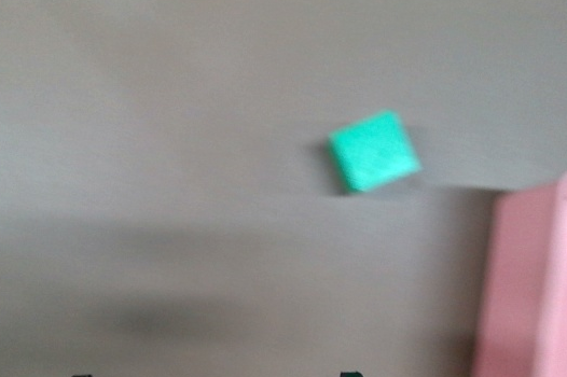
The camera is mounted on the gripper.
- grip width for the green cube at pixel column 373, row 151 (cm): 5.5
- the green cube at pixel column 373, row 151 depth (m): 0.310
